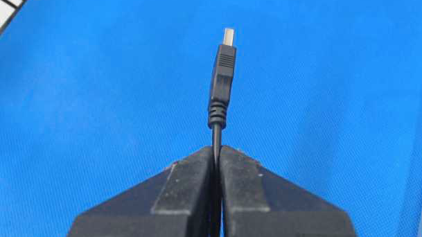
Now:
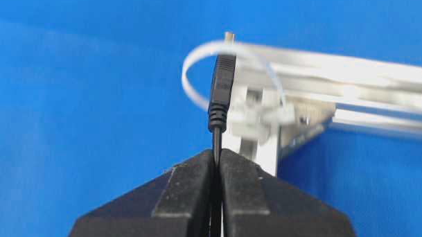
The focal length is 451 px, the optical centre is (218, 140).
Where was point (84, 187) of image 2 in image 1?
[330, 95]
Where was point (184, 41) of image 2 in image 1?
[413, 1]
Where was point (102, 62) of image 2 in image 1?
[342, 4]
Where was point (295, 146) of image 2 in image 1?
out of view
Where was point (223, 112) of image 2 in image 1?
moved
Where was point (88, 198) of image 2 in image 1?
[334, 104]
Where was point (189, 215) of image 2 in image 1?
on the gripper
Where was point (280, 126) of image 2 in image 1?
out of view
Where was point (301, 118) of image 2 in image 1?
out of view
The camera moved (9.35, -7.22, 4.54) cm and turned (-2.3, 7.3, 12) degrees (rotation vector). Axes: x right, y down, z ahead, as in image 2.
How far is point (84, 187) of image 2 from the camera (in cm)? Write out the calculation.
Same point in image 1: (330, 95)
Lens distortion: small
Without the rotation = (330, 95) rotated by (2.3, -7.3, -12) degrees = (258, 62)
Shift in x = 258 − 84 = 174 px
Pixels from centre = 258 − 218 = 40 px
Depth = (focal length × move right − pixels from centre × move ahead) ÷ shift = (451 × 9.35 − 40 × 4.54) ÷ 174 = (4216.85 − 181.6) ÷ 174 = 4035.25 ÷ 174 = 23.2 cm
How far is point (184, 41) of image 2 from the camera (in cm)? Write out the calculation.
Same point in image 1: (413, 1)
Lens distortion: small
Without the rotation = (413, 1) rotated by (2.3, -7.3, -12) degrees = (317, -44)
Shift in x = 317 − 184 = 133 px
Pixels from centre = 317 − 218 = 99 px
Depth = (focal length × move right − pixels from centre × move ahead) ÷ shift = (451 × 9.35 − 99 × 4.54) ÷ 133 = (4216.85 − 449.46) ÷ 133 = 3767.39 ÷ 133 = 28.3 cm
